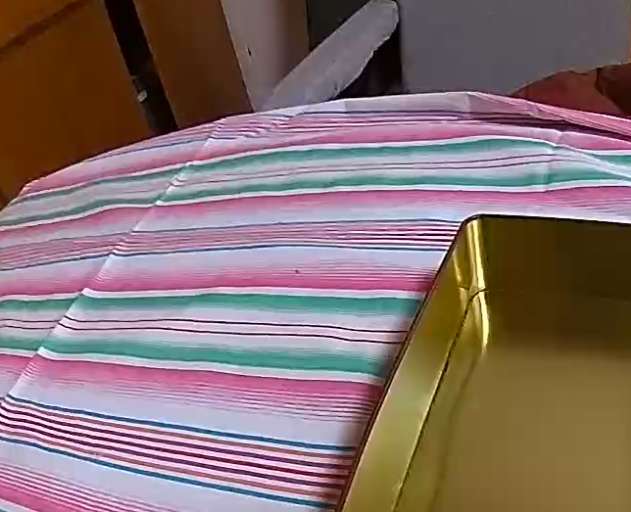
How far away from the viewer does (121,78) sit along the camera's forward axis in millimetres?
1083

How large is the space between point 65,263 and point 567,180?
1.366 ft

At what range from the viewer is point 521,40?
897mm

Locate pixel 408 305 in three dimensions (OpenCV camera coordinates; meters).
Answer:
(0.052, 0.028, 0.338)

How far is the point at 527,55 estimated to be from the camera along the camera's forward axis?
0.904 metres

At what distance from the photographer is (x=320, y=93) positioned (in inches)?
28.28

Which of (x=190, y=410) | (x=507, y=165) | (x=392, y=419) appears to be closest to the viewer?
(x=392, y=419)

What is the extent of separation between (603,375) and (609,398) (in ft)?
0.047

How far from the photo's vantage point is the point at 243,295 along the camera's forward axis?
39.1 centimetres

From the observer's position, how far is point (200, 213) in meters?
0.498

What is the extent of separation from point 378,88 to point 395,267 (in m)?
0.758

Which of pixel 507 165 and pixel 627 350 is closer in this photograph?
pixel 627 350

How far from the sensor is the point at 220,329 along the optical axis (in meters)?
0.371

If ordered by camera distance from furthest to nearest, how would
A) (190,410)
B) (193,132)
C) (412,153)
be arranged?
(193,132)
(412,153)
(190,410)

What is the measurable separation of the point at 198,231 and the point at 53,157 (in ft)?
1.958

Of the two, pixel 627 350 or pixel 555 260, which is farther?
pixel 555 260

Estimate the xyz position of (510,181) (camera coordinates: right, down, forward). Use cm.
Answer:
(13.4, -5.7, 41.1)

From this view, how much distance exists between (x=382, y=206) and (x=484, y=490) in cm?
23.9

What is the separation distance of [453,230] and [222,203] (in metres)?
0.203

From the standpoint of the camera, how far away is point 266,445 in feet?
0.948

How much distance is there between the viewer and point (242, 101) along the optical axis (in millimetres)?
1477

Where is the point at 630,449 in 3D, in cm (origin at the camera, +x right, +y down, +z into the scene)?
(13.6, 8.0, 22.4)

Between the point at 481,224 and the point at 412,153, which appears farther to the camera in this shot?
the point at 412,153
